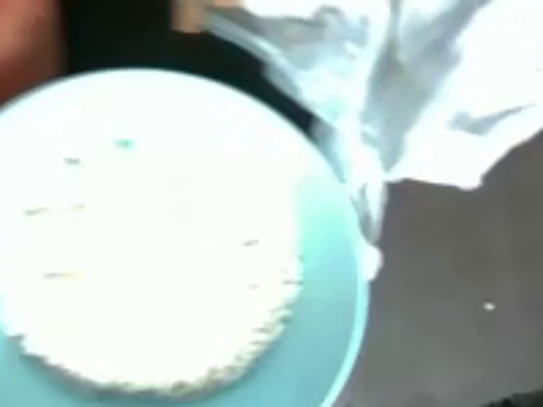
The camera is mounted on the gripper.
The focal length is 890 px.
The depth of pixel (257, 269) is twenty-seven centimetres.
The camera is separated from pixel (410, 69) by twenty-four centimetres.
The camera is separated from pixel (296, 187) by twenty-six centimetres.
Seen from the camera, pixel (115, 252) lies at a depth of twenty-six centimetres.
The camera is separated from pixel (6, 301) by twenty-seven centimetres.
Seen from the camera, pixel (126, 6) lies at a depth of twenty-six centimetres.
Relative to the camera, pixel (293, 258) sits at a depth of twenty-seven centimetres.
